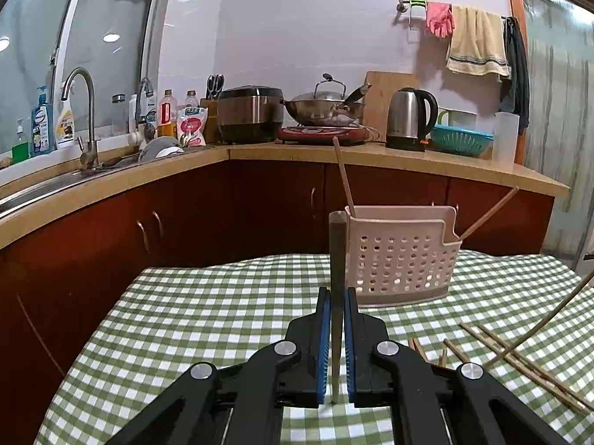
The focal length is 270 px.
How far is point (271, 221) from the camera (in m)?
0.909
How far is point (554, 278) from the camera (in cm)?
47.4
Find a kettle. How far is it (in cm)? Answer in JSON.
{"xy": [408, 126], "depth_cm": 86.9}
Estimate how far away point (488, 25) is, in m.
0.812
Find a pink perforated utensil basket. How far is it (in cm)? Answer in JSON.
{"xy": [401, 250], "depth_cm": 37.3}
